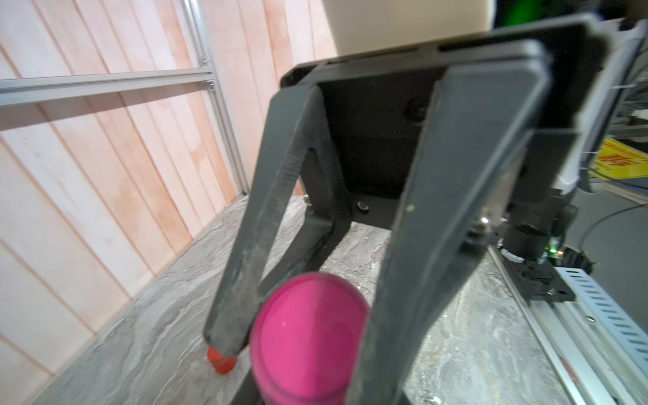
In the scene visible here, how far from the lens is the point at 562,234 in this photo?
0.37 meters

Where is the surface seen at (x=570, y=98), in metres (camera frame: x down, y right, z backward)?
(-0.022, 0.056, -0.050)

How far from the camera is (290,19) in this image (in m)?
0.58

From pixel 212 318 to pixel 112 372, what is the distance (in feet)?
1.51

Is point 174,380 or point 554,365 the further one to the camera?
point 174,380

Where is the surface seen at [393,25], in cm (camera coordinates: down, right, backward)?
(-4.8, 2.1, -6.5)

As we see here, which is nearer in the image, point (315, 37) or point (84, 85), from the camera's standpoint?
point (84, 85)

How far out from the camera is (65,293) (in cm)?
38.4

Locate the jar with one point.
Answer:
[308, 336]

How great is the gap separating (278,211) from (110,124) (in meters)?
0.57

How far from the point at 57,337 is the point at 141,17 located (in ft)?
1.99

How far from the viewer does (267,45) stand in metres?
0.61

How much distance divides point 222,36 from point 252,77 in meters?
0.12

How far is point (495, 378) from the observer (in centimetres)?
28.2

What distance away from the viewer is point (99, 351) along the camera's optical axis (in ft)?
1.25

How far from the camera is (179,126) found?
0.59 m

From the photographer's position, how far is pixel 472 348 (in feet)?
1.03

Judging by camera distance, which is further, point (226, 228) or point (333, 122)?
point (226, 228)
